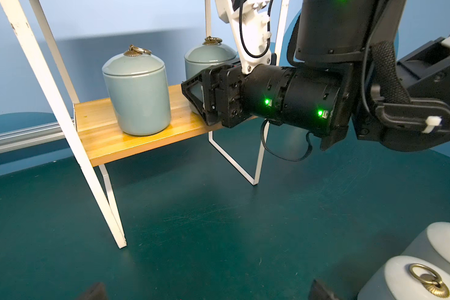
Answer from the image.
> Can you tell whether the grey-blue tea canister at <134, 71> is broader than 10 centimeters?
no
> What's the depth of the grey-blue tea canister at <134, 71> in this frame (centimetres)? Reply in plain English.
About 22.5 centimeters.
